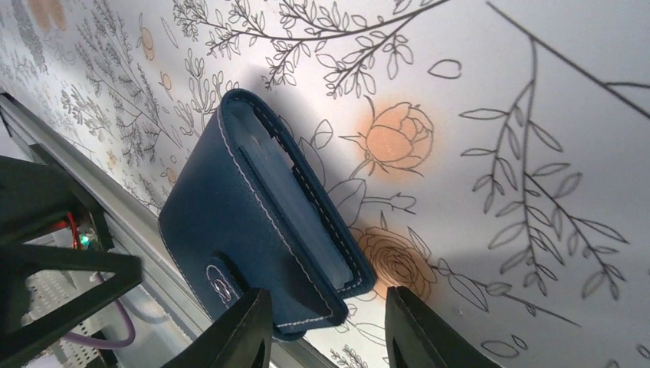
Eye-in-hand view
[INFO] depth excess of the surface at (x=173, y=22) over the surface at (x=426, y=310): 53 millimeters
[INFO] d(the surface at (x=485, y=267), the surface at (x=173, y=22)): 138 millimeters
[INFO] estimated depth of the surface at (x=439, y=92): 71 millimeters
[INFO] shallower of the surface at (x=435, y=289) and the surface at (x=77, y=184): the surface at (x=435, y=289)
